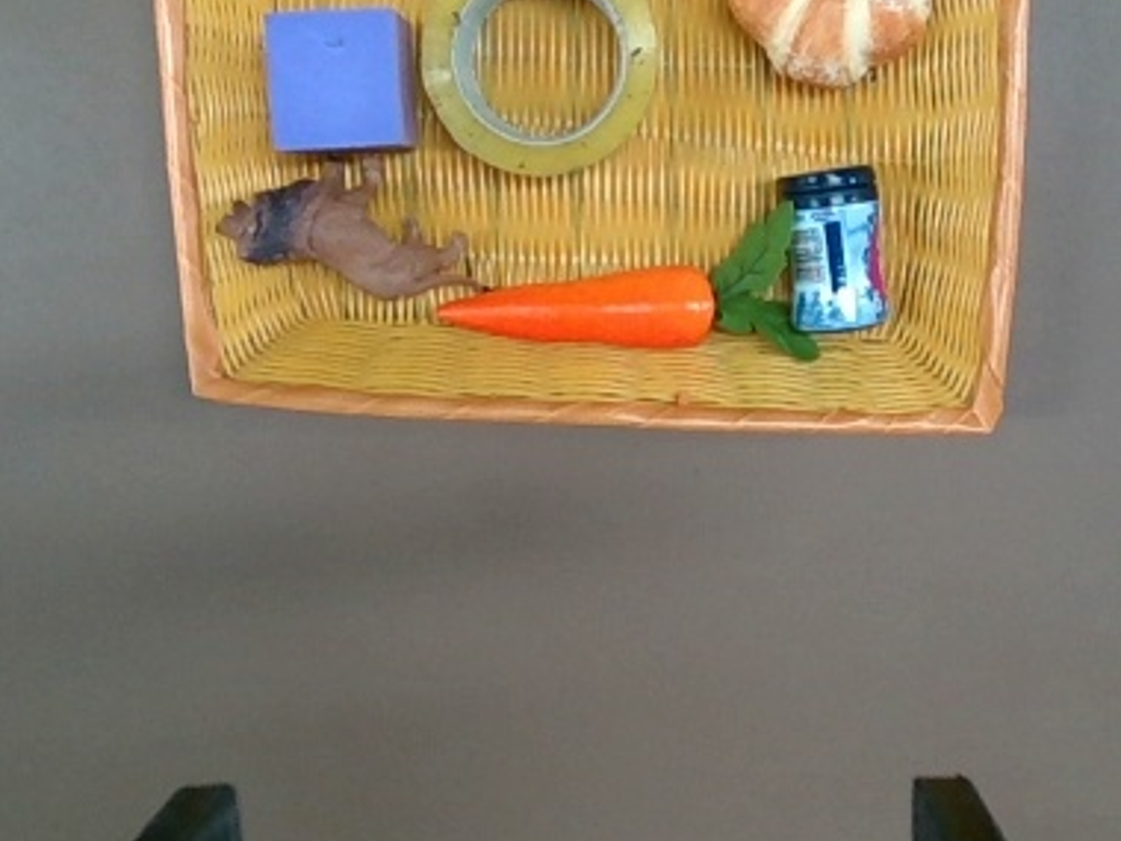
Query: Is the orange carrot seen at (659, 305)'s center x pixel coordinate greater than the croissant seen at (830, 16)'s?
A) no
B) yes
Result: A) no
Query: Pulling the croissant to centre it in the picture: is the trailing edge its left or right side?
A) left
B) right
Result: B) right
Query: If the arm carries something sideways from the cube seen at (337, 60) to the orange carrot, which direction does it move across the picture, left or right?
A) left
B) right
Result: B) right
